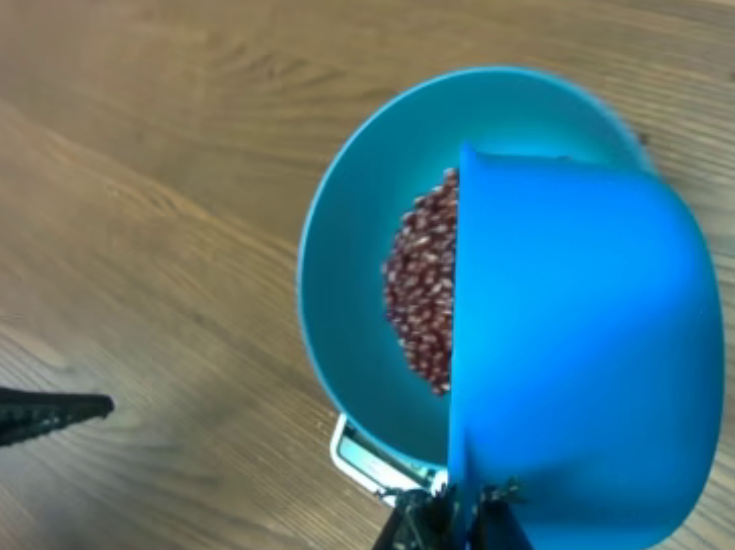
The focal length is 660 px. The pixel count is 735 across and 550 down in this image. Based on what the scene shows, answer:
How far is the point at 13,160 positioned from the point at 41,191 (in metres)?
0.06

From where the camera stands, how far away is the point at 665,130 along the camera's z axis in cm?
32.3

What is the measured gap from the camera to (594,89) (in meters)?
0.35

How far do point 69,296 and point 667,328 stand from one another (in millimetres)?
551

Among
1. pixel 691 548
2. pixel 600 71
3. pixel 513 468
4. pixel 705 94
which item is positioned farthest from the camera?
pixel 600 71

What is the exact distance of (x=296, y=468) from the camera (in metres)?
0.42

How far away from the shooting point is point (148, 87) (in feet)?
1.82

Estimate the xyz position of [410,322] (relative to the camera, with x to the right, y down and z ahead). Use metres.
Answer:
(0.022, 0.024, 0.327)

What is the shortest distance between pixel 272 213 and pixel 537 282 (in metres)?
0.38

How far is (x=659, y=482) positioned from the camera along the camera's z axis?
101 mm

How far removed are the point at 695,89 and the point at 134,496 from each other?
0.46 m

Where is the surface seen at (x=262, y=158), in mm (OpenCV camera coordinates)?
(-71, -81, 477)

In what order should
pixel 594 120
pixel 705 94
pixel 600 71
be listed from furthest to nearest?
pixel 600 71 > pixel 705 94 > pixel 594 120

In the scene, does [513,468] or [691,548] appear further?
[691,548]

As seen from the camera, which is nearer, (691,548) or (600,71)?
(691,548)

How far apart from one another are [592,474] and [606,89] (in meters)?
0.29

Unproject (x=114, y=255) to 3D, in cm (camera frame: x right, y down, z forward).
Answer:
(-19.4, -1.5, 55.0)

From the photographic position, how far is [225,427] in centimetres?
46.1

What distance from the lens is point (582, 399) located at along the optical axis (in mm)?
100

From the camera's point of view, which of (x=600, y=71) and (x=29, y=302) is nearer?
(x=600, y=71)

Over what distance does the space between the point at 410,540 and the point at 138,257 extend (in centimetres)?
49.3

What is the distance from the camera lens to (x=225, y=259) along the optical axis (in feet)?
1.58

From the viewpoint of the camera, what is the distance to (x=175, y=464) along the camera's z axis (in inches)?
18.99
